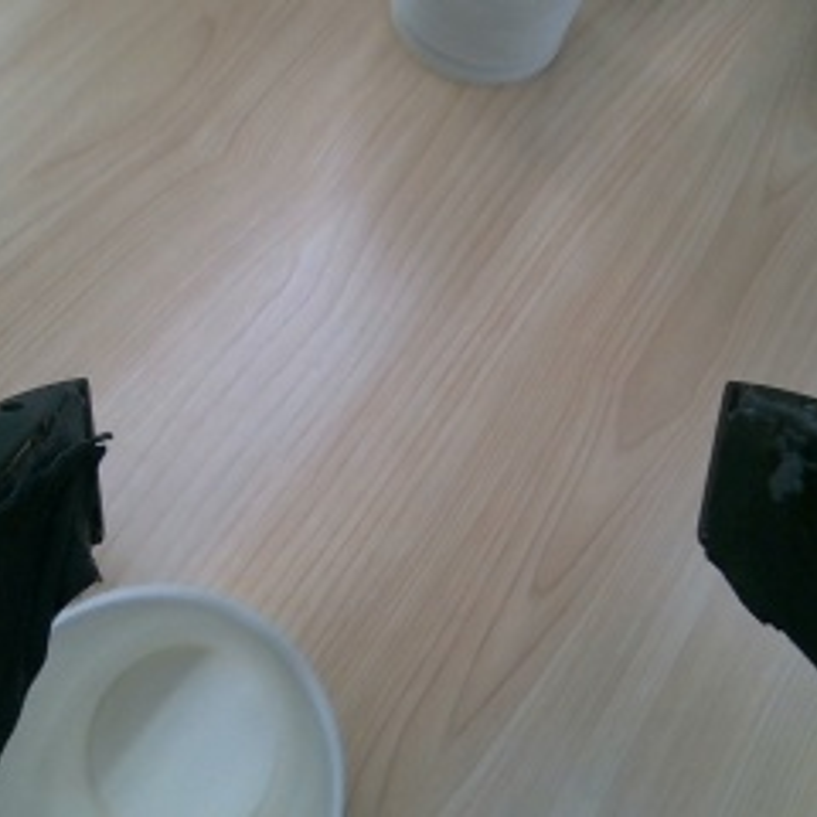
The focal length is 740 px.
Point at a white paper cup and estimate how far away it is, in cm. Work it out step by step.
Position in the image: (488, 42)
Endpoints: (406, 42), (559, 42)
Apparent size = 559 − 406 = 153 px
True size ≈ 5.9 cm
Depth = focal length × true size / apparent size = 740 × 5.9 / 153 = 28.5 cm
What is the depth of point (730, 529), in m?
0.092
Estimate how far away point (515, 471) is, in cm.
24.3
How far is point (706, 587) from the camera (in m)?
0.235
